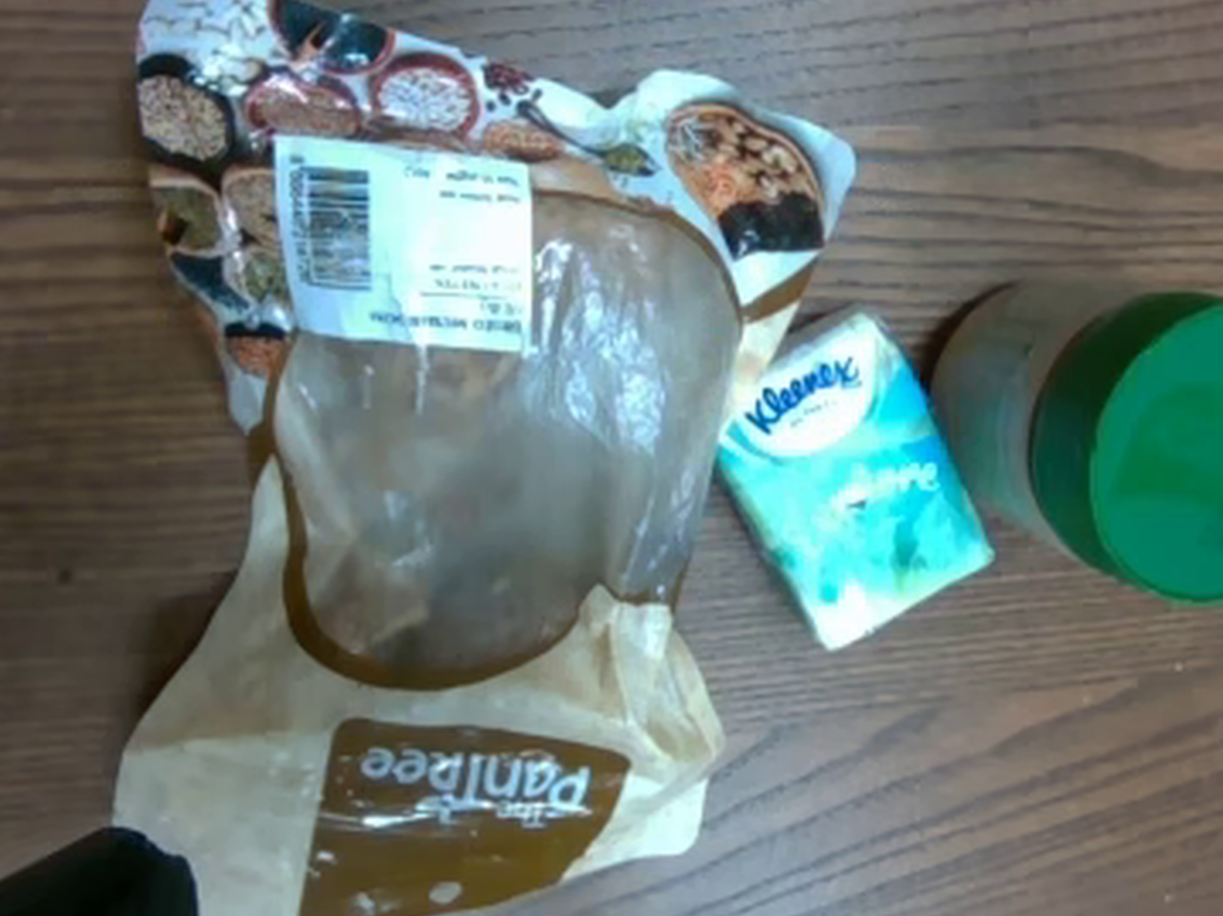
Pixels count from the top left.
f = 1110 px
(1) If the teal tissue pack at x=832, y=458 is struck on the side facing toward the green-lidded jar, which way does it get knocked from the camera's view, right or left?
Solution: left
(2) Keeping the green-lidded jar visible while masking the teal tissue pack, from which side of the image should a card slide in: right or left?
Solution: left
